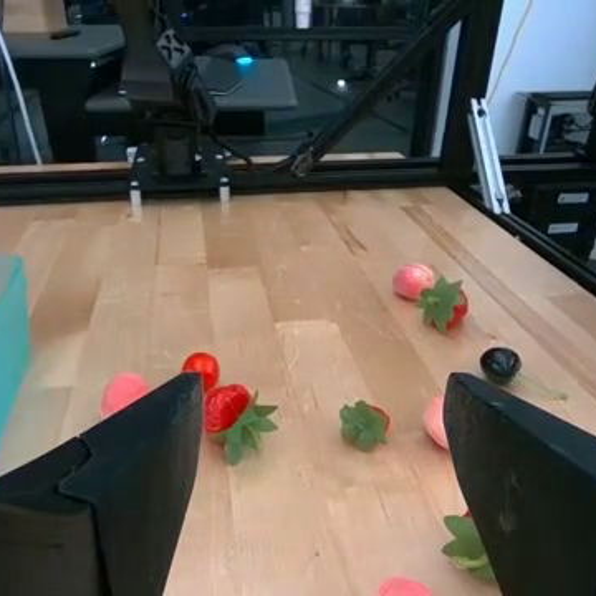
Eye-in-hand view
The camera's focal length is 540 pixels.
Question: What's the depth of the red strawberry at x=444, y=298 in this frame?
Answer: Roughly 39.7 centimetres

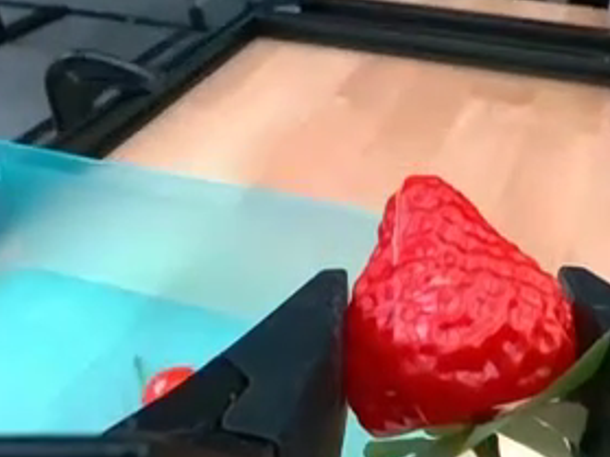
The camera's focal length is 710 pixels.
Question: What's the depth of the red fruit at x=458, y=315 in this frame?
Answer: Roughly 7.9 centimetres

